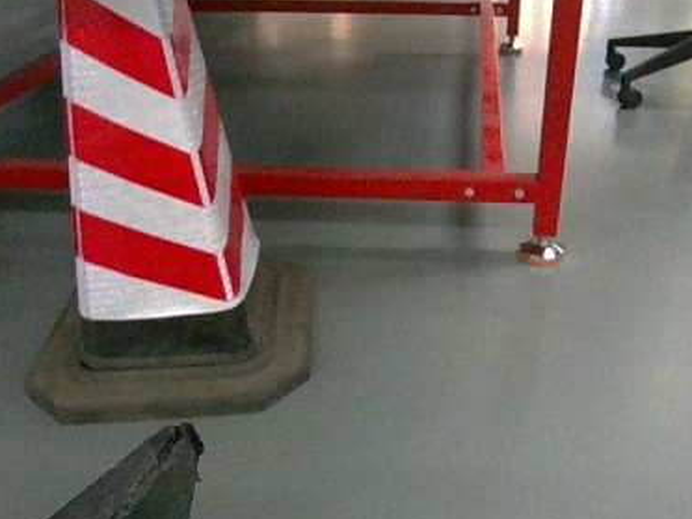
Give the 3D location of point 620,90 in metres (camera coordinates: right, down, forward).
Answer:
(0.715, -0.442, 1.894)

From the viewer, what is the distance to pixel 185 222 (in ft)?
3.086

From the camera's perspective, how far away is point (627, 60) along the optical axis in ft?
7.407

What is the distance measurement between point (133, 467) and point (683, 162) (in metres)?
1.700

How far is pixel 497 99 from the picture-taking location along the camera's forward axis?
1.557 m

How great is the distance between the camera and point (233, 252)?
1001 millimetres

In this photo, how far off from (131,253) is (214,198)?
123mm

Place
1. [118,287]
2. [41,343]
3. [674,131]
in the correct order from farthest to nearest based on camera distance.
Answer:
[674,131] → [41,343] → [118,287]

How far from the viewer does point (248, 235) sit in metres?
1.083

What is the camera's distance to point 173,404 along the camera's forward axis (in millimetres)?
958

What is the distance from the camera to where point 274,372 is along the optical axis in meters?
0.989

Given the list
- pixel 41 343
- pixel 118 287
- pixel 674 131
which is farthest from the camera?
pixel 674 131

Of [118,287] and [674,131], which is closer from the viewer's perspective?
[118,287]

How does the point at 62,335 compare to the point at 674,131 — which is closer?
the point at 62,335

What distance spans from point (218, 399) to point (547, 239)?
2.015ft

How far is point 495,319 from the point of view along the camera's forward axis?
1110mm

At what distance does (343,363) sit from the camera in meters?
1.042

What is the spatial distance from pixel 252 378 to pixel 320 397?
92mm

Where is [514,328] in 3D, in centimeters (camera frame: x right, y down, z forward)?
(25.0, 10.3, 108.8)

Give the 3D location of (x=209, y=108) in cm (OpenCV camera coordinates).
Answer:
(-17.4, -19.3, 98.9)

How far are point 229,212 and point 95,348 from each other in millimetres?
246

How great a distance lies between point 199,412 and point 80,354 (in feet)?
0.600
